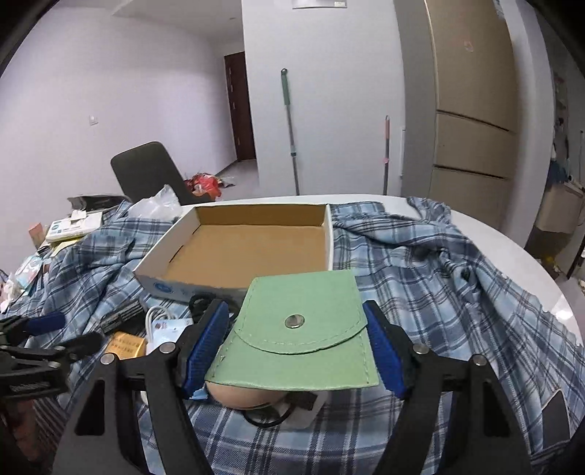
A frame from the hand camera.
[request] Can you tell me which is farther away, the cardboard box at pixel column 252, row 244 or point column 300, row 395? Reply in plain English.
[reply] The cardboard box at pixel column 252, row 244 is further.
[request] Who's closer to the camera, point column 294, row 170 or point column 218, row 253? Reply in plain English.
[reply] That's point column 218, row 253.
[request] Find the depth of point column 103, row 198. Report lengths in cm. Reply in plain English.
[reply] Maybe 45.6cm.
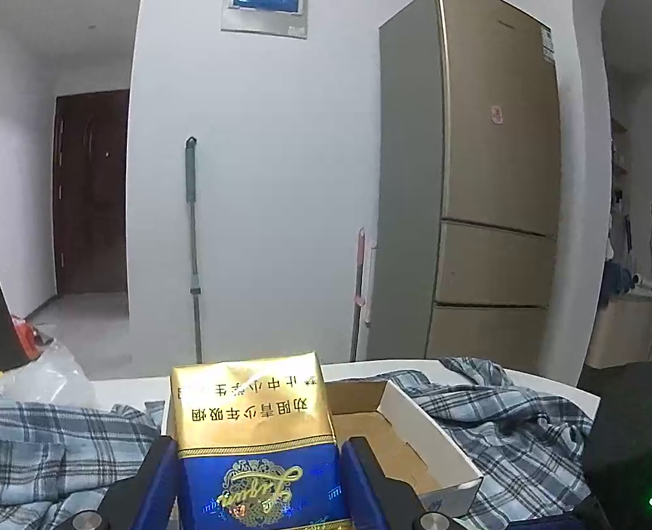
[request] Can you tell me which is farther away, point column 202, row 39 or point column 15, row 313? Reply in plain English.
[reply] Point column 15, row 313 is further.
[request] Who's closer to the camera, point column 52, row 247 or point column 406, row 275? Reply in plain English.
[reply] That's point column 406, row 275.
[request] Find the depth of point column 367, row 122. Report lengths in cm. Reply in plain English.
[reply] Maybe 152.6cm.
